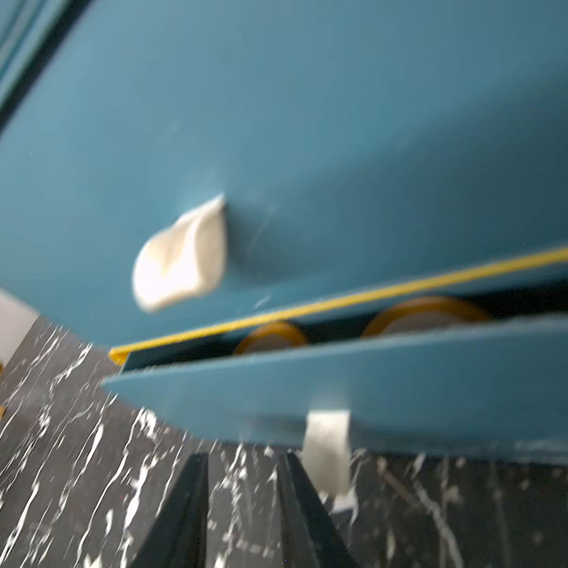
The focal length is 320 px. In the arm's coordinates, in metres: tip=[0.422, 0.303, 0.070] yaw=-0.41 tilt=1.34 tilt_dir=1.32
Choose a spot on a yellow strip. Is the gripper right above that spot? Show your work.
Yellow strip: at (526, 261)
Spot straight below the gripper: (324, 517)
Offset right in the picture ≈ 0.079 m
Offset up in the picture ≈ 0.011 m
Picture right, in the arm's axes = (cos(yaw), sin(yaw)) = (cos(-0.41), sin(-0.41)) = (0.917, -0.399)
Picture up, in the arm's axes = (-sin(yaw), cos(yaw)) = (0.399, 0.917)
Move = offset right × picture right + offset up × picture up = 0.079 × (0.917, -0.399) + 0.011 × (0.399, 0.917) = (0.077, -0.021) m
New position = tip + move = (0.422, 0.303) + (0.077, -0.021) = (0.499, 0.282) m
Length of the move = √(0.077² + (-0.021)²) = 0.080 m
Lined up (within 0.02 m)? 0.080 ≥ 0.02, so no
